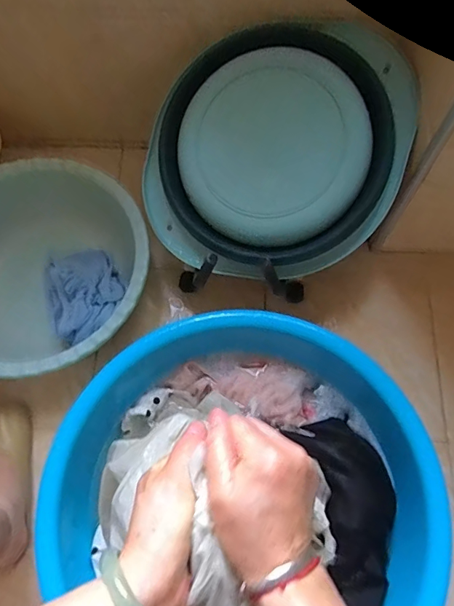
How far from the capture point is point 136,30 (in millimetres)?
721

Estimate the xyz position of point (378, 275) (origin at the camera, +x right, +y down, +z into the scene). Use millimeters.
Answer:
(280, -50, 818)

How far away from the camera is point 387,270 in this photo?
0.821 metres

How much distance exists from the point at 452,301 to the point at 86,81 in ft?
2.569

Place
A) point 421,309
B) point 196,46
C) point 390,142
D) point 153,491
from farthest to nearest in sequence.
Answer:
point 421,309 → point 196,46 → point 390,142 → point 153,491

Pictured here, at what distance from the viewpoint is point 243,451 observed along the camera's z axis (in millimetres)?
303

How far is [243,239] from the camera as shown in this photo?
0.663m

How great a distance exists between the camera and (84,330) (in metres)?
0.726

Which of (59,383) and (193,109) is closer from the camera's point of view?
(193,109)

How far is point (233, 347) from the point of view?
0.695 meters

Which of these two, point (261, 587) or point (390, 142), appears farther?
point (390, 142)

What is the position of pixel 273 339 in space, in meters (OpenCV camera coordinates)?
(0.072, 0.056, 0.695)

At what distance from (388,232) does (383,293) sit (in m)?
0.114

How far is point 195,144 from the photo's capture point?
652 mm

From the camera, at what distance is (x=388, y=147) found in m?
0.610

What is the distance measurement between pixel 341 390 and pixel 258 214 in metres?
0.289

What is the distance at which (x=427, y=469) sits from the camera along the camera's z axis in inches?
21.64

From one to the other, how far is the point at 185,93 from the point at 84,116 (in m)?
0.322

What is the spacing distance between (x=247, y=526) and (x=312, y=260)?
0.436m

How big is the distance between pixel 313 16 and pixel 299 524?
664 millimetres

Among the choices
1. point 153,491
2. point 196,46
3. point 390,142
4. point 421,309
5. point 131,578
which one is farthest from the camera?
point 421,309

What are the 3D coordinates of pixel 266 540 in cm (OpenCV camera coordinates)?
(2.5, 15.2, 28.4)

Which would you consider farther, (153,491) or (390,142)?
(390,142)
